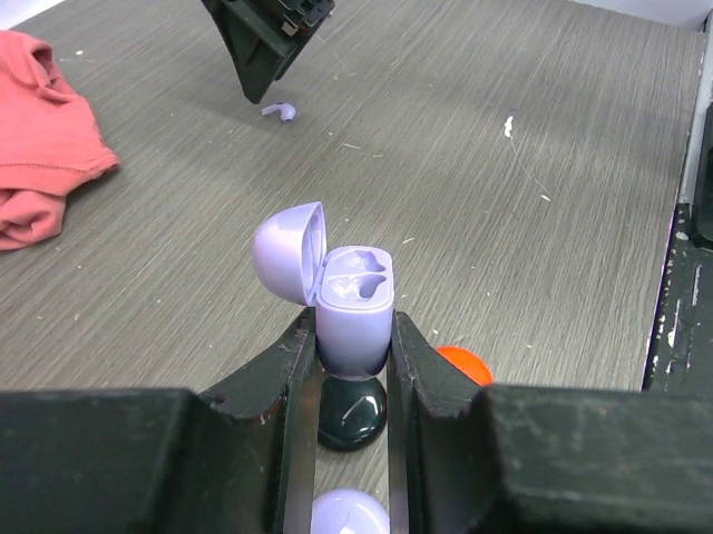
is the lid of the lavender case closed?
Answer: No, the lid is flipped open.
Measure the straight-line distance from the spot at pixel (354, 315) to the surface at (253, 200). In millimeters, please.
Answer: Just about 264 mm.
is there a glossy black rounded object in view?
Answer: yes, near the gripper fingers
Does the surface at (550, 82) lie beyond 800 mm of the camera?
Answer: No
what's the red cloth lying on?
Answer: It's lying on the grey wood-grain tabletop.
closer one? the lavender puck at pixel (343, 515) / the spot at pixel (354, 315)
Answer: Going with the spot at pixel (354, 315).
